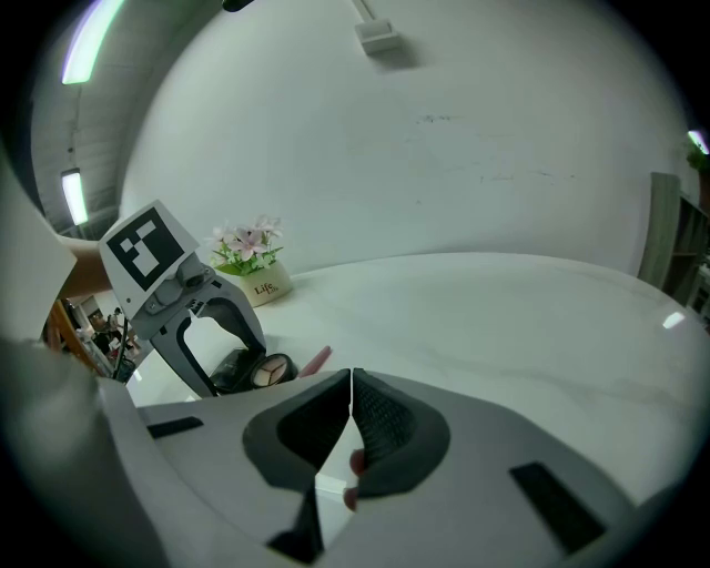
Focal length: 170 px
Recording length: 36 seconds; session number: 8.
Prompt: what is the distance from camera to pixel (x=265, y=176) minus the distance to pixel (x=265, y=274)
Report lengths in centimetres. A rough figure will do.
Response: 7

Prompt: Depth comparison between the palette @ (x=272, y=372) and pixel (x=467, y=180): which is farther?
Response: pixel (x=467, y=180)

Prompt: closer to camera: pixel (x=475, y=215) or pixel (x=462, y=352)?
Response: pixel (x=462, y=352)

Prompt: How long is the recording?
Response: 36 seconds

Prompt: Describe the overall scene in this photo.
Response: A gripper points across a glossy white table with a pale wall behind it. On the left, a second gripper with a black-and-white square marker is at a small dark compact, near a pot of pink flowers. Long ceiling lights and a cluttered area are visible at the far left.

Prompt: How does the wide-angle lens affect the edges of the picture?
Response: The corners are dark and straight lines look curved towards the edges.

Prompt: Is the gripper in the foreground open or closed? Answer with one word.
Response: Closed

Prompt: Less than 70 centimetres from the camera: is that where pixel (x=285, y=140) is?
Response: yes

